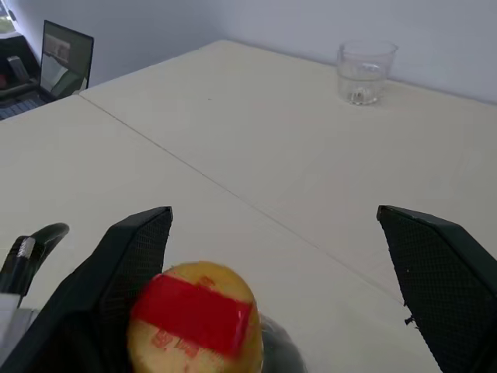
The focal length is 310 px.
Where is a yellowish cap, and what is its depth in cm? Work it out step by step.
Position in the image: (193, 318)
Endpoints: (130, 317), (259, 317)
Span in the image = 259 - 130 = 129 px
Real span: about 2.9 cm
Distance from the camera = focal length * real span / span in the image = 310 * 2.9 / 129 = 7.0 cm
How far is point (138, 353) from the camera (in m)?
0.063
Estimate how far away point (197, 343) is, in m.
0.063
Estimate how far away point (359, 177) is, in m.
0.352
